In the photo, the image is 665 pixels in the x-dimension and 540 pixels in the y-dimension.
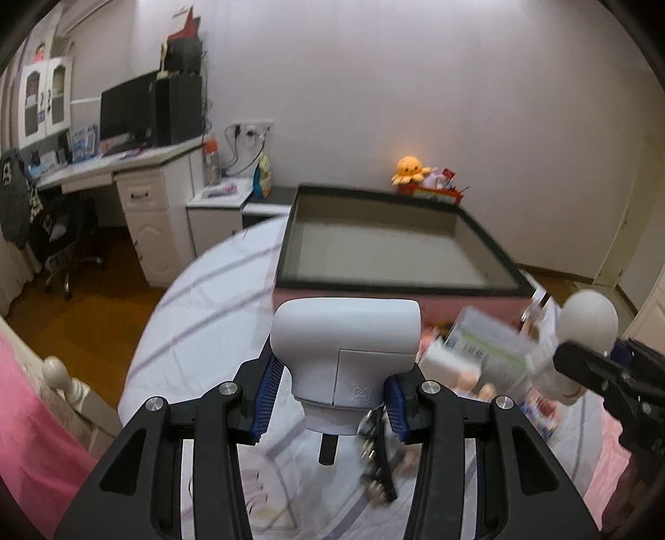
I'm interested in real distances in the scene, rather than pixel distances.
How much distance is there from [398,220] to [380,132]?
1.084m

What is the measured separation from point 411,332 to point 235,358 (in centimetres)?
16.2

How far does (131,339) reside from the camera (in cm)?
93.3

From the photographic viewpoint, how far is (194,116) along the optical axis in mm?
1038

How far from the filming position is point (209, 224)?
3.831 feet

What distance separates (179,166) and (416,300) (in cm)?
119.6

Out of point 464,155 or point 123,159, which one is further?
point 464,155

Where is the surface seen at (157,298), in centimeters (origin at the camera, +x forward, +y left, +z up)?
(116.4, 91.1, -13.5)

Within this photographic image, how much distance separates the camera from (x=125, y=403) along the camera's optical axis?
143 millimetres

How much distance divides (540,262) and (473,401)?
8.118 feet

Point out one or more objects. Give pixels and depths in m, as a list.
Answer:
- striped sheet (199, 299): 0.243 m
- green-and-white packet (486, 344): 0.172 m

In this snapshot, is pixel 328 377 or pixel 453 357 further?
pixel 453 357

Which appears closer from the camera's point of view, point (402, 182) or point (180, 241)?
point (180, 241)

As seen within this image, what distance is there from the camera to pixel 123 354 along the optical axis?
2.813ft

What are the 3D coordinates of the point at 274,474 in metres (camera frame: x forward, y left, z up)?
(0.124, 0.034, -0.129)

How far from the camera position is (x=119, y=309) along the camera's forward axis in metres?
1.052

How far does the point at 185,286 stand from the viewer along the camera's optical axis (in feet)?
0.847

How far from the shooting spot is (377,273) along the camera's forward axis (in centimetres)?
30.5
